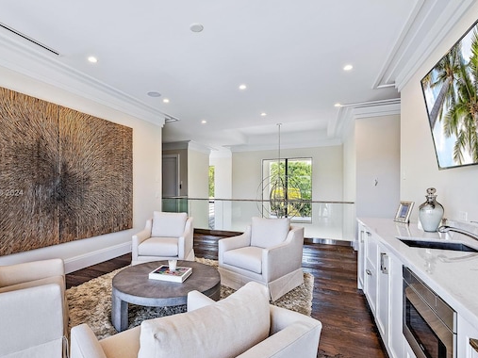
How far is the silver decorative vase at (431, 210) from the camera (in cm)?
219.3
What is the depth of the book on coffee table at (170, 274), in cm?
235.7
